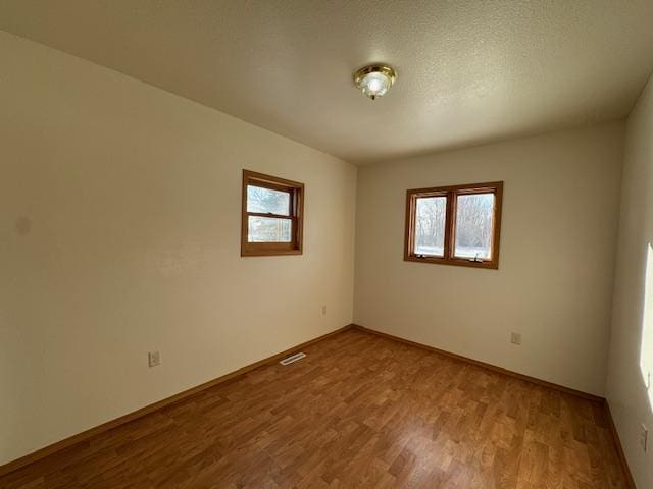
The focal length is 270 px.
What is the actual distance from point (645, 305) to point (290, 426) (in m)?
2.30

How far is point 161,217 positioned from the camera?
206 cm

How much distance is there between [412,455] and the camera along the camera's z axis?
169 cm

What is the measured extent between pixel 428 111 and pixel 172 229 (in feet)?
7.48

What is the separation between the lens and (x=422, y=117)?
2342mm

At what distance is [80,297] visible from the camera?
1.72m

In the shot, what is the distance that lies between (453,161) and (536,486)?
9.33ft

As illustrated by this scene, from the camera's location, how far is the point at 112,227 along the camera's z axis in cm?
183

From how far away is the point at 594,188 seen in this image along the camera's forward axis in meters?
2.34

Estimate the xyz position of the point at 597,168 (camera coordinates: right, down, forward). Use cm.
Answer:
(234, -66, 233)

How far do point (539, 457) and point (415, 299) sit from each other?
1876 millimetres

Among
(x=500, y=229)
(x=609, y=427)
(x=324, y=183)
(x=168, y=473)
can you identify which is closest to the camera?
(x=168, y=473)

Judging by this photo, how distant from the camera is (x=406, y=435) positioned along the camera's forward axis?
1875mm

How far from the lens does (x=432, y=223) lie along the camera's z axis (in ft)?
11.1

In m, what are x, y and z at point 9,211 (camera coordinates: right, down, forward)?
(-1.75, -0.18, 1.48)

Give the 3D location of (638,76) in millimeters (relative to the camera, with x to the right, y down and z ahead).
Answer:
(1934, -1041, 1670)

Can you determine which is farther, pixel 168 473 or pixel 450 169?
pixel 450 169

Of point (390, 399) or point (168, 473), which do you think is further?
point (390, 399)

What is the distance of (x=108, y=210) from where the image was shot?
1.81 meters

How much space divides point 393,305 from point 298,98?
275 cm

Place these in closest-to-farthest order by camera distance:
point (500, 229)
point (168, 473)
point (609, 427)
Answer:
1. point (168, 473)
2. point (609, 427)
3. point (500, 229)

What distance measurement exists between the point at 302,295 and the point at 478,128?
2.54 metres

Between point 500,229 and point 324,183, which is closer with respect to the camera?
point 500,229
